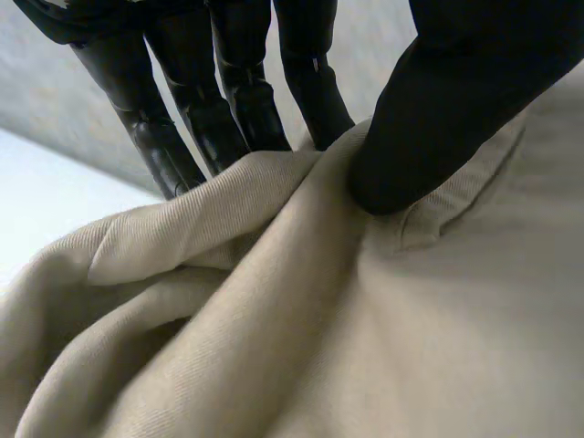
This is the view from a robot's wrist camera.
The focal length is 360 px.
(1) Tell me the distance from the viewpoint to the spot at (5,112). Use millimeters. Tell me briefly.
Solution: Estimated at 537 mm.
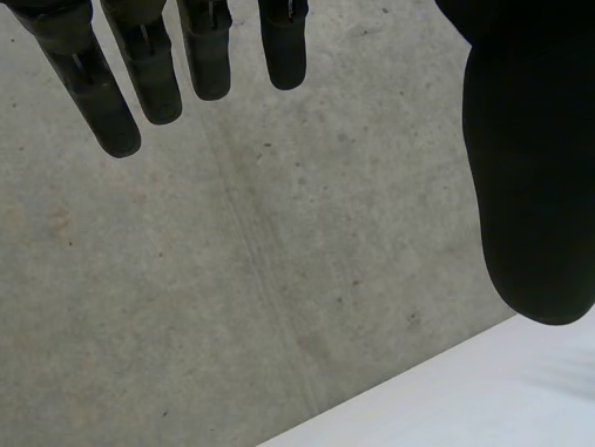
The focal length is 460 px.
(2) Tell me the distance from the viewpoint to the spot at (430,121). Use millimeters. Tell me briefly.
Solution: Estimated at 830 mm.
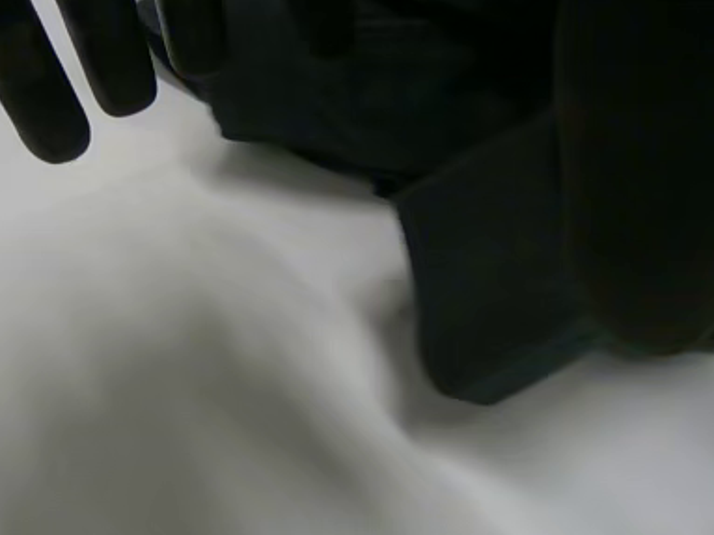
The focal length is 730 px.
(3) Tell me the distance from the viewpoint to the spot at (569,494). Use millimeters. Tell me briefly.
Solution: Estimated at 174 mm.
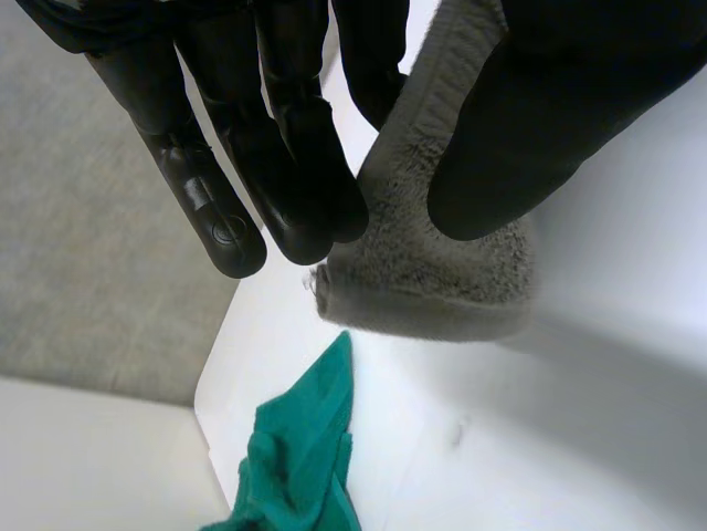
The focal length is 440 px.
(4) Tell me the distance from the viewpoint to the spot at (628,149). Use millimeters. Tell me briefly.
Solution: Estimated at 278 mm.
